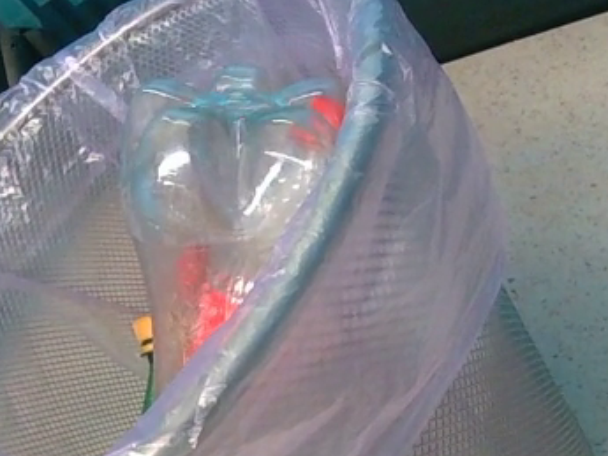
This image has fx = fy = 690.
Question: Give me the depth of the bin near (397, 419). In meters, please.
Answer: The bin near (397, 419) sits about 0.168 meters away.

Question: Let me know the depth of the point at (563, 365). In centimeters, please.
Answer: Around 40.3 centimeters.

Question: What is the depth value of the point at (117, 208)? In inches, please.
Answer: Looks like 14.2 inches.

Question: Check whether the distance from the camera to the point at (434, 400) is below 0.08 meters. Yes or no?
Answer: no

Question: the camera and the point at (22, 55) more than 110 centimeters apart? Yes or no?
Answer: no

